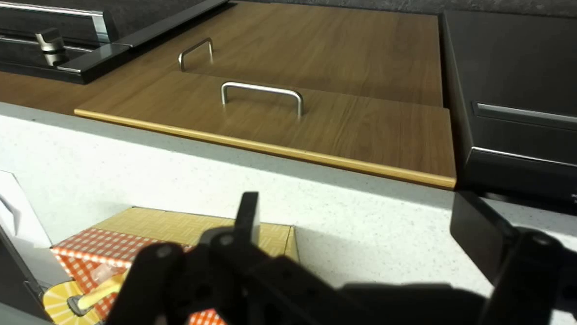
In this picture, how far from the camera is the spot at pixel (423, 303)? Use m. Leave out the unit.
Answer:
0.091
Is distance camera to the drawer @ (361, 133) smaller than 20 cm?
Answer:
Nope.
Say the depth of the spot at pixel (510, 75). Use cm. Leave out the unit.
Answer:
50.3
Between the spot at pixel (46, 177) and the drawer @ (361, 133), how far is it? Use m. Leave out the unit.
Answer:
0.423
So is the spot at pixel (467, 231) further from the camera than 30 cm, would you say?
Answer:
Nope.
